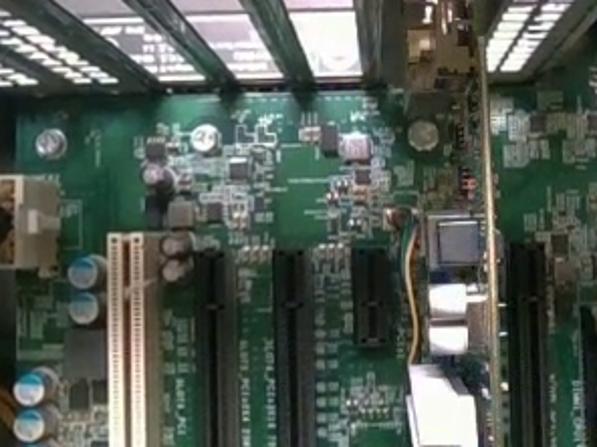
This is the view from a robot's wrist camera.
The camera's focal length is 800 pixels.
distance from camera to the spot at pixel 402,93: 21.2 cm
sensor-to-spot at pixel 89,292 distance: 21.6 cm
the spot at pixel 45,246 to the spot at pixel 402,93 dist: 10.1 cm
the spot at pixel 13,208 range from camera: 19.7 cm
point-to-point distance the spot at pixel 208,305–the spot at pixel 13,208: 5.4 cm
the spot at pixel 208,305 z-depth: 21.4 cm
